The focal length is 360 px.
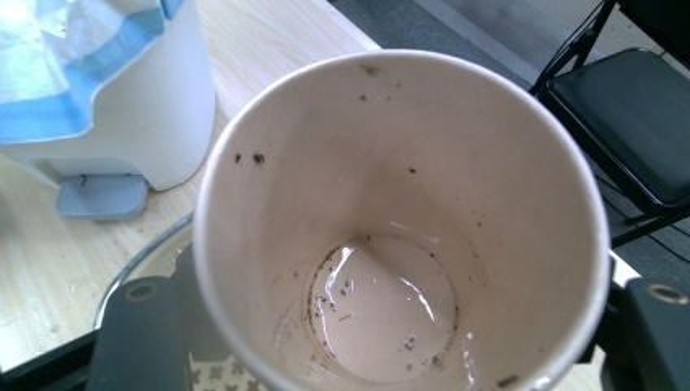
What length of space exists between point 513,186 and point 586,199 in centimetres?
2.3

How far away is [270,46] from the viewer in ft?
1.50

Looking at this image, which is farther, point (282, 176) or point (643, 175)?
point (643, 175)

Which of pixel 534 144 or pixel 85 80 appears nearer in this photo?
pixel 534 144

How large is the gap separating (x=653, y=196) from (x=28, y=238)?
1009mm

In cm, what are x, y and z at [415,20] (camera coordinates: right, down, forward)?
(31.8, -77.5, 156.6)

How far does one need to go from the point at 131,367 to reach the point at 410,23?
1721mm

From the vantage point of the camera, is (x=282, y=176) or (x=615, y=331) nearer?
(x=615, y=331)

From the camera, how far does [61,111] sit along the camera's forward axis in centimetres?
15.6

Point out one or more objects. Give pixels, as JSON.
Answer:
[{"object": "cup", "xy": [399, 220]}]

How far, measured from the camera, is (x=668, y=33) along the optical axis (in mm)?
635

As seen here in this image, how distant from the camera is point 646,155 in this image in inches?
30.16

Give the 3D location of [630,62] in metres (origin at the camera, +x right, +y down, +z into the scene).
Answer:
(0.738, -0.340, 0.905)

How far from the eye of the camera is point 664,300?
0.207ft

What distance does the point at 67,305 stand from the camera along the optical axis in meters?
0.29

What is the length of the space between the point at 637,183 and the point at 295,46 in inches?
29.94

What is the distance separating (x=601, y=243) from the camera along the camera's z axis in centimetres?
6.5

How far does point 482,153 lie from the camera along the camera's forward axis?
10.0 cm
